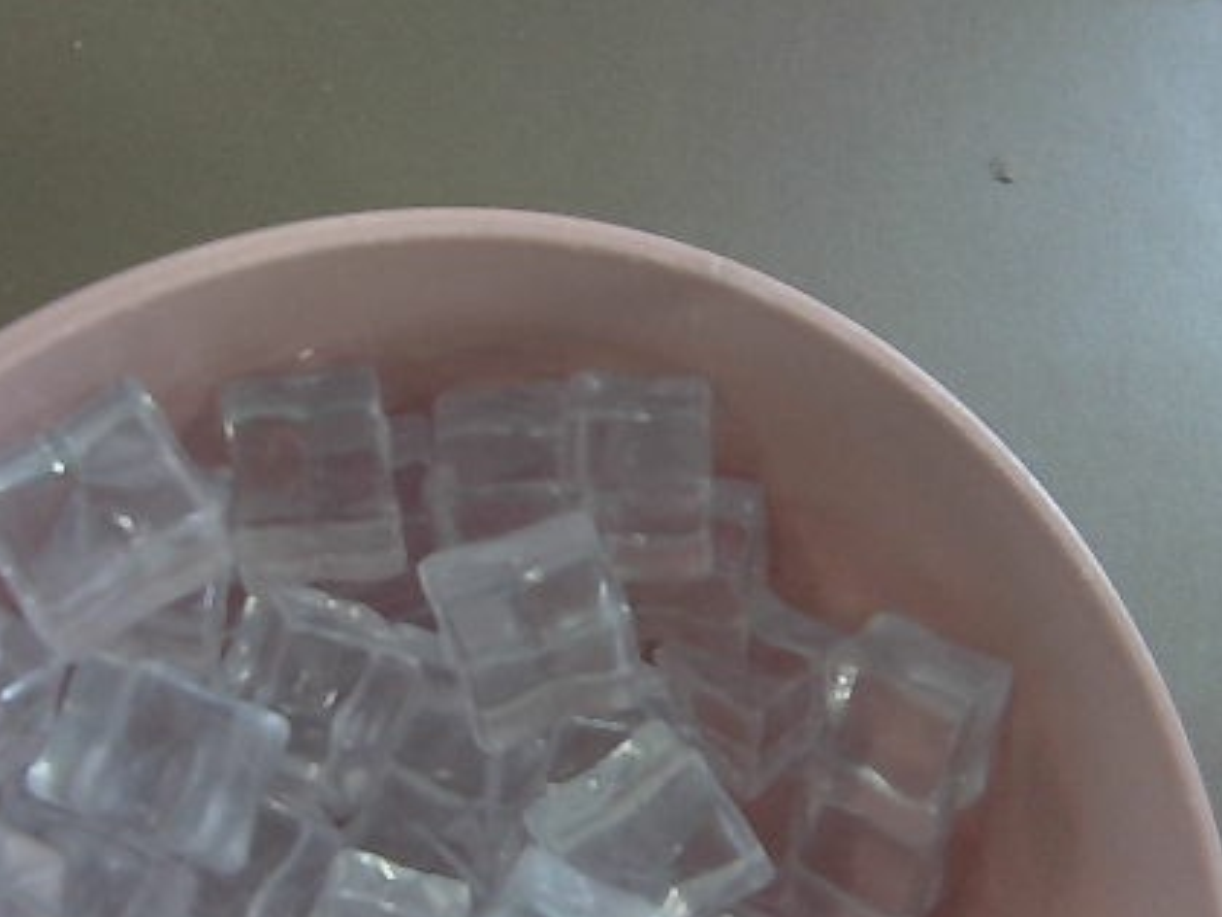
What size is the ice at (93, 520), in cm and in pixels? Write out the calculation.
Real span ≈ 2.5 cm
Edges: (0, 573), (190, 466)
Span in pixels = √((190 - 0)² + (573 - 466)²) = 218 px
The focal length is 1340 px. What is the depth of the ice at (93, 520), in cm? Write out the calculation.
Depth = focal length × real span / span in pixels = 1340 × 2.5 / 218 = 15.4 cm
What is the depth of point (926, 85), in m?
0.309
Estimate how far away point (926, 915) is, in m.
0.210
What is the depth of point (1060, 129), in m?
0.322
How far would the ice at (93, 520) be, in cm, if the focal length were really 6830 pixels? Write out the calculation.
Depth = focal length × real span / span in pixels = 6830 × 2.5 / 218 = 78.3 cm
